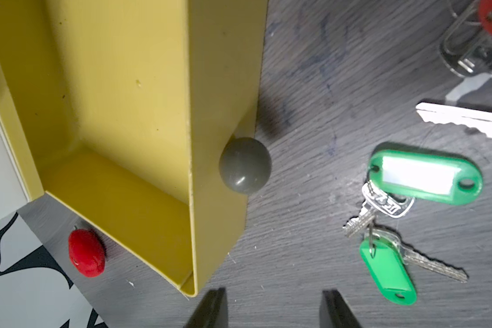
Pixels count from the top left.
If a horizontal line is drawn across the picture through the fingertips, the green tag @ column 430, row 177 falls above it.
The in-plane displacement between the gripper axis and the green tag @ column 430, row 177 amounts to 70 mm right and 9 mm up.
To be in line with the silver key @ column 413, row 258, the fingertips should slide 74 mm right.
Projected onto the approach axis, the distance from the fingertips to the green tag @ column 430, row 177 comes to 54 mm.
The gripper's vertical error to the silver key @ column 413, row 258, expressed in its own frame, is 44 mm down.
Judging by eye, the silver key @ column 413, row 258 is 166 mm from the camera.
